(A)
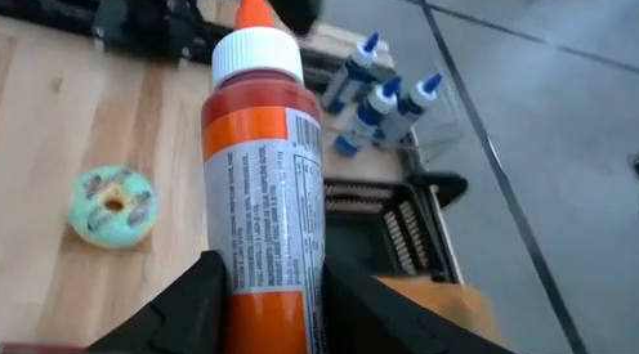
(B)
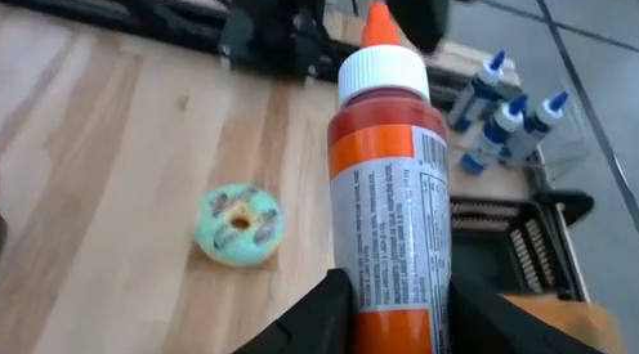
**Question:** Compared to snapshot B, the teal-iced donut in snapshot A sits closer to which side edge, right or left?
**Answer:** left

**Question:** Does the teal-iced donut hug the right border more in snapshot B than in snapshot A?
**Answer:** yes

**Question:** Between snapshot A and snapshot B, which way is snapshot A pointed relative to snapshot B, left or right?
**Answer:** right

